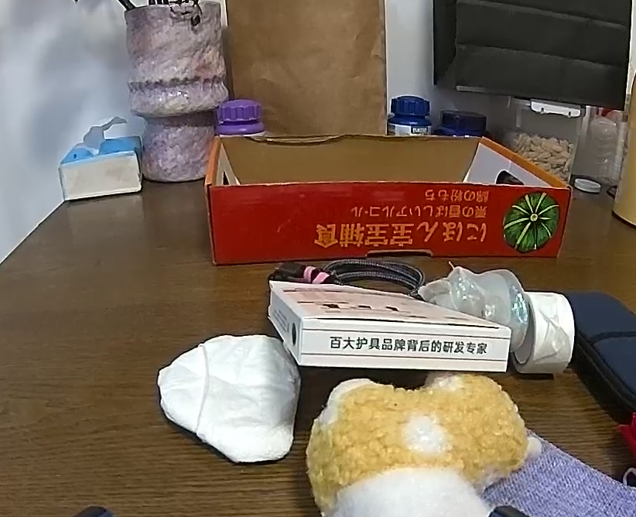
(1) depth of the tabletop @ (73, 395)
A) 22.3 inches B) 7.4 inches C) 12.8 inches D) 4.2 inches
Solution: C)
(2) How far from the camera would you say the surface at (490, 472) is?
A) 9.1 inches B) 28.0 inches C) 16.0 inches D) 5.2 inches
Solution: A)
(3) Estimate the distance from the camera to the surface at (484, 454).
A) 19.2 inches B) 8.9 inches
Solution: B)
(4) I need to know if the surface at (112, 122) is closer than 45 inches to the camera.
A) Yes B) No
Solution: A)
(5) Depth of the surface at (354, 320) from the viewer?
A) 19.4 inches B) 9.6 inches C) 27.6 inches D) 13.7 inches
Solution: B)
(6) What's the camera's distance to the surface at (211, 182)?
A) 10.8 inches B) 18.9 inches
Solution: B)
(7) Tell me the distance from the viewpoint to the surface at (197, 145).
A) 6.4 inches B) 29.7 inches C) 13.8 inches
Solution: B)
(8) Determine the distance from the surface at (211, 182) to the tabletop @ (73, 395).
A) 8.7 inches B) 15.6 inches
Solution: A)
